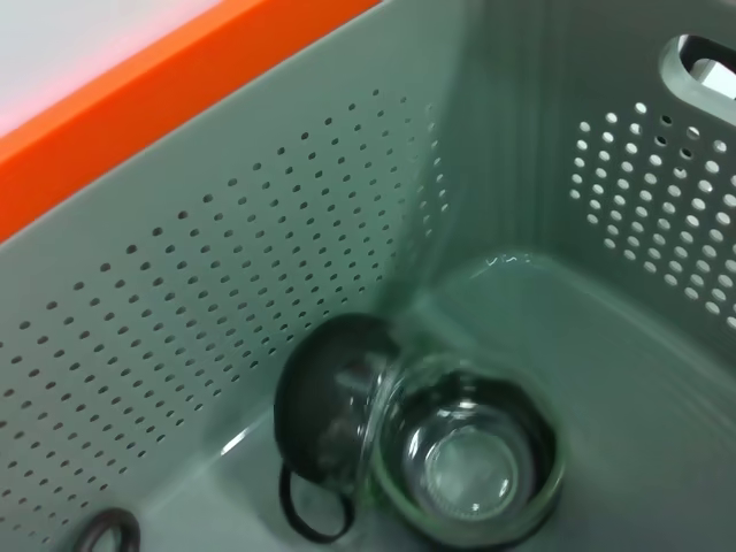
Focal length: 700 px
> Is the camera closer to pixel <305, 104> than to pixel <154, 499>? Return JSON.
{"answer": true}
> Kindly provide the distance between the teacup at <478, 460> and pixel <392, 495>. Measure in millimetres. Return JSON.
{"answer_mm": 45}
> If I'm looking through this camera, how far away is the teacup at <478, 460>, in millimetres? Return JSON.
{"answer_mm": 299}
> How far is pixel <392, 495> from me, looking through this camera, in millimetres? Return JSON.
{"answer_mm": 276}
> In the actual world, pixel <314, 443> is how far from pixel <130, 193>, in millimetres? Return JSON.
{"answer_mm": 117}
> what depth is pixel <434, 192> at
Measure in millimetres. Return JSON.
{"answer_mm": 305}
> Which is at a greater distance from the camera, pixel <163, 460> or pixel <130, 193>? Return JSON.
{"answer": "pixel <163, 460>"}
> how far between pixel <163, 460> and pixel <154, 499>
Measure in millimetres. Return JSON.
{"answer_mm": 23}
